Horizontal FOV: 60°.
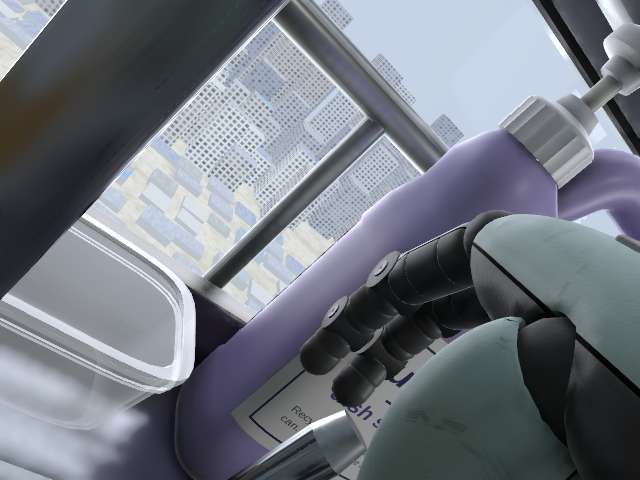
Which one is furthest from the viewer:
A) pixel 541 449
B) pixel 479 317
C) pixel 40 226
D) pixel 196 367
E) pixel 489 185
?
pixel 196 367

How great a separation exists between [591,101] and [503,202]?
0.196 feet

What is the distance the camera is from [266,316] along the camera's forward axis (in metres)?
0.287

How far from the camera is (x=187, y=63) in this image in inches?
3.38

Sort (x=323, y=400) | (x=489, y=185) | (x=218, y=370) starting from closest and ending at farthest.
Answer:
(x=489, y=185) → (x=323, y=400) → (x=218, y=370)

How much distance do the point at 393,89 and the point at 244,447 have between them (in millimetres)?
249

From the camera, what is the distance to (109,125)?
88 millimetres

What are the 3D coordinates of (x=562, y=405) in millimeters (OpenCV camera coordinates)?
(31, 21, 70)

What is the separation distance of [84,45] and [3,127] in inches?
0.76

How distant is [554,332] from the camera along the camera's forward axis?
7.5cm

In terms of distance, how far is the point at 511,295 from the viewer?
0.090m

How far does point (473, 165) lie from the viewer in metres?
0.237

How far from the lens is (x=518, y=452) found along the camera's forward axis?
71mm

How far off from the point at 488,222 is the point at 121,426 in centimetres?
22.5

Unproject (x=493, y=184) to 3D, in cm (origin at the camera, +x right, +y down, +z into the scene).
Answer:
(7.2, -2.3, 23.0)

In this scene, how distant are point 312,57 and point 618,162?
19.5 cm

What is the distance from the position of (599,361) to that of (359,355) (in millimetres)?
109

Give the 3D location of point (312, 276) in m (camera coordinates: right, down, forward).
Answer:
(-0.004, 0.018, 0.277)

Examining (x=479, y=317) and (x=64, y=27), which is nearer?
(x=64, y=27)

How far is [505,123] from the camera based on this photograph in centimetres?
24.4

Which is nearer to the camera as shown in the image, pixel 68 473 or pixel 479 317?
pixel 479 317

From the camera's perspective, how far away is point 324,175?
0.404m

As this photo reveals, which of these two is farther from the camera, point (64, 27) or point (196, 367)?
point (196, 367)
